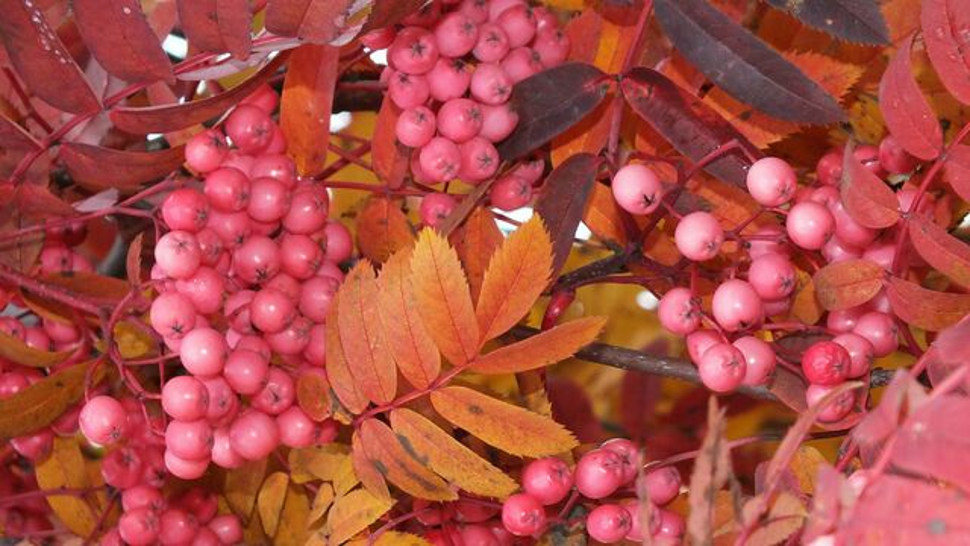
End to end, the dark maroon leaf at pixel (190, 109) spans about 4 centimeters.
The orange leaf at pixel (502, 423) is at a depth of 40 centimeters.
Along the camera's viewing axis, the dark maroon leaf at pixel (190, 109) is 42 centimeters out.
